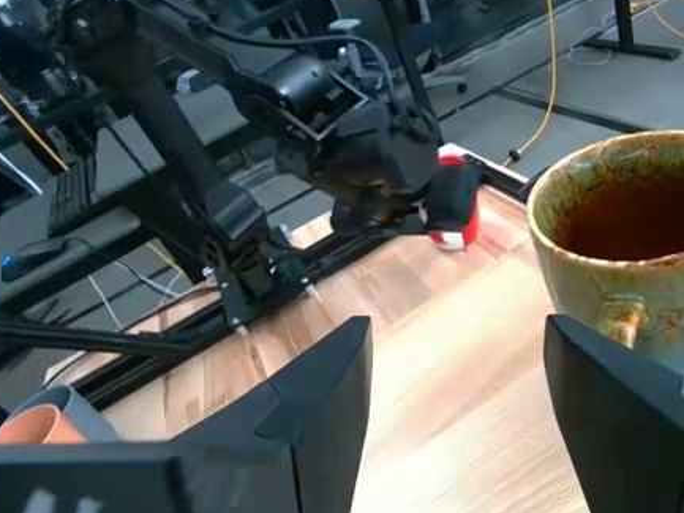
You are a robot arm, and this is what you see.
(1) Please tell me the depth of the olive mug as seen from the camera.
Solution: Approximately 257 millimetres.
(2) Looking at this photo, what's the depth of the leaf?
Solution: This photo doesn't show any leaf.
